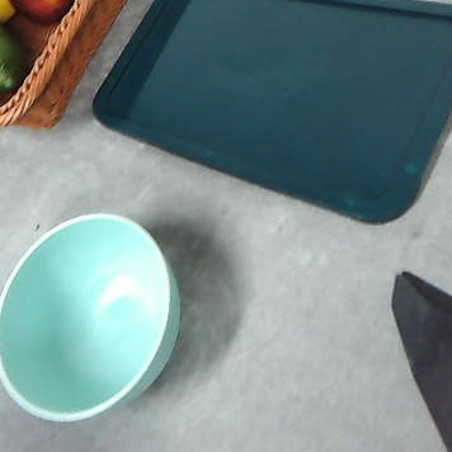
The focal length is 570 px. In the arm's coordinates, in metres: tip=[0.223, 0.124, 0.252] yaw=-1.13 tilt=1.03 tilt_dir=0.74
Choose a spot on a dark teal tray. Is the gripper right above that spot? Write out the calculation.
Dark teal tray: at (312, 93)
Spot straight below the gripper: (377, 439)
Error right in the image ≈ -0.002 m
Error up in the image ≈ 0.216 m
Image right, in the arm's axes = (cos(yaw), sin(yaw)) = (cos(-1.13), sin(-1.13)) = (0.427, -0.904)
Image up, in the arm's axes = (-sin(yaw), cos(yaw)) = (0.904, 0.427)
Move = error right × image right + error up × image up = -0.002 × (0.427, -0.904) + 0.216 × (0.904, 0.427) = (0.194, 0.094) m
Target = tip + move = (0.223, 0.124) + (0.194, 0.094) = (0.417, 0.218) m
Distance to move = √(0.194² + 0.094²) = 0.216 m
Lined up (within 0.02 m)? 0.216 ≥ 0.02, so no
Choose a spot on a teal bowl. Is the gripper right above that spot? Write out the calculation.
Teal bowl: at (89, 305)
Spot straight below the gripper: (377, 439)
Error right in the image ≈ -0.174 m
Error up in the image ≈ 0.090 m
Image right, in the arm's axes = (cos(yaw), sin(yaw)) = (cos(-1.13), sin(-1.13)) = (0.427, -0.904)
Image up, in the arm's axes = (-sin(yaw), cos(yaw)) = (0.904, 0.427)
Move = error right × image right + error up × image up = -0.174 × (0.427, -0.904) + 0.090 × (0.904, 0.427) = (0.007, 0.196) m
Target = tip + move = (0.223, 0.124) + (0.007, 0.196) = (0.230, 0.320) m
Distance to move = √(0.007² + 0.196²) = 0.196 m
Lined up (within 0.02 m)? 0.196 ≥ 0.02, so no
